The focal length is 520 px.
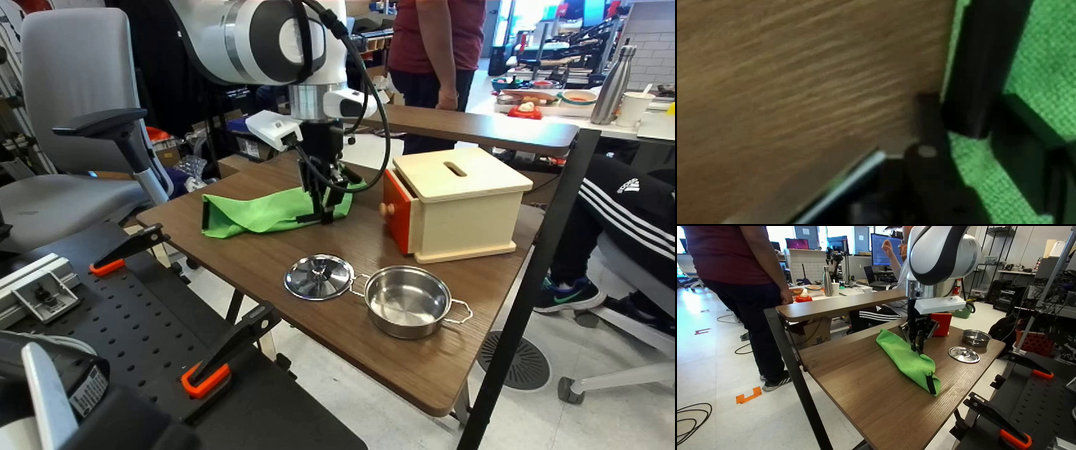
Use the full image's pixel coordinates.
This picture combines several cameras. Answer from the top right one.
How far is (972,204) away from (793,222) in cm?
3.4

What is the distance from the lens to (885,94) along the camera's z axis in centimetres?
17.9

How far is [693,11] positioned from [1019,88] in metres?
0.11

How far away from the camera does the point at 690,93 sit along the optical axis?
0.18 m

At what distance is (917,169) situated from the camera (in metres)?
0.12

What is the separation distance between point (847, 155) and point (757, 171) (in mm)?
77

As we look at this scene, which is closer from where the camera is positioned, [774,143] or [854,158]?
[854,158]

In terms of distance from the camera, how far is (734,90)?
0.18 metres

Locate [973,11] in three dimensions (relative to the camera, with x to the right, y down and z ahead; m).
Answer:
(0.029, -0.030, 0.153)

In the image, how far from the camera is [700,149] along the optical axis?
0.628 feet

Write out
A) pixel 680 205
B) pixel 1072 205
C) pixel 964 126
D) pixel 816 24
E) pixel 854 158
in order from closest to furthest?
pixel 1072 205 < pixel 854 158 < pixel 964 126 < pixel 816 24 < pixel 680 205

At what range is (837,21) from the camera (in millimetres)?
171

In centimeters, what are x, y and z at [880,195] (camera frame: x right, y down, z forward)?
(0.1, 1.8, 11.4)

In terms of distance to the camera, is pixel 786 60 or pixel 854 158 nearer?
pixel 854 158

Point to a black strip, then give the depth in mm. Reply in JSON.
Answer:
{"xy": [990, 44], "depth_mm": 154}

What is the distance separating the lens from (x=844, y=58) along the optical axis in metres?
0.17

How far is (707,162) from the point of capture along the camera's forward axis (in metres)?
0.19

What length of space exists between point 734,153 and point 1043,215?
0.12 m
